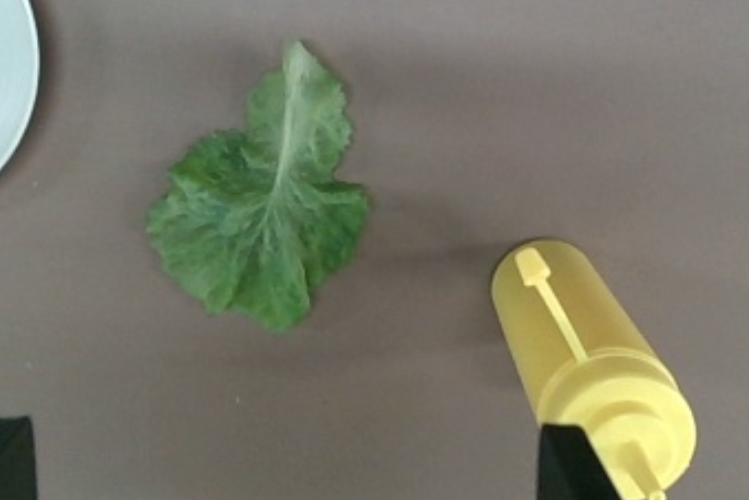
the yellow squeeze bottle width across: 5.9 centimeters
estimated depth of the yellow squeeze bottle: 36.1 centimeters
